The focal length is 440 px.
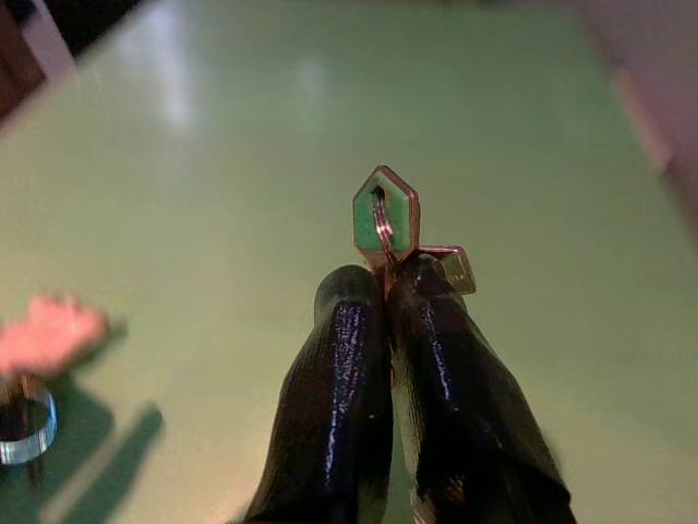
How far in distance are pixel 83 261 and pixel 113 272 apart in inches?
0.81

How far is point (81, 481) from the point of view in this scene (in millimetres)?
162

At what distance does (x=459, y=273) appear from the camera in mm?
100

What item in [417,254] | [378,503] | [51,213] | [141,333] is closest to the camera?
[378,503]

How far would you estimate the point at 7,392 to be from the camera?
170 millimetres

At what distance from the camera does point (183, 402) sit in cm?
18.2

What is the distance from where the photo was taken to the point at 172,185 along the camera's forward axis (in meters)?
0.274

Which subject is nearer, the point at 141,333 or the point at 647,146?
the point at 141,333

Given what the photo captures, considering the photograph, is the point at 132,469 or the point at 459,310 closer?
the point at 459,310

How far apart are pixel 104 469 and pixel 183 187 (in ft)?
0.540

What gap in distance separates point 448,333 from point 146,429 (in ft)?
0.505

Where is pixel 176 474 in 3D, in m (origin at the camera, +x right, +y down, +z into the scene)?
(-0.065, 0.081, 0.164)

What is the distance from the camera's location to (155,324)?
206mm

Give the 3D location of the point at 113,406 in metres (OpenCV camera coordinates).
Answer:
(-0.097, 0.061, 0.180)

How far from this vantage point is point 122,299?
215 mm

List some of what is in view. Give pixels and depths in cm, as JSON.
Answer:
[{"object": "green-headed key", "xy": [384, 214], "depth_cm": 9.9}, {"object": "pink charm", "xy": [48, 334], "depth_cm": 18.1}]

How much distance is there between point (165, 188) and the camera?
0.893 feet

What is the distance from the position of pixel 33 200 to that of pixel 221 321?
157 mm
